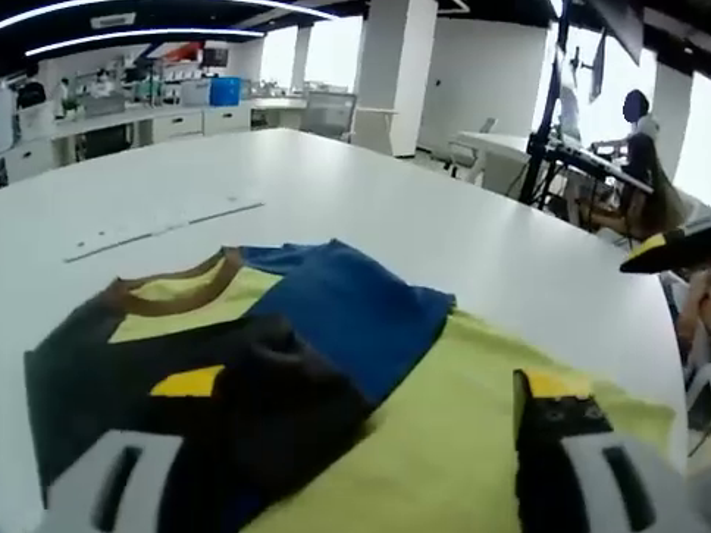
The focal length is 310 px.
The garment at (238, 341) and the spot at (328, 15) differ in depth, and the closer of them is the garment at (238, 341).
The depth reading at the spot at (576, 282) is 1.1 ft.
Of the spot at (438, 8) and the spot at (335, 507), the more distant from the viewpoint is the spot at (438, 8).
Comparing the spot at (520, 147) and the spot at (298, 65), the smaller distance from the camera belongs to the spot at (520, 147).
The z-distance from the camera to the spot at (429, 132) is 15.9 ft.
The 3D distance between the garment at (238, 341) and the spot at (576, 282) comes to 1.3 ft.
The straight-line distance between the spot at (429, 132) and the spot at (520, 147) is 10.7 ft.
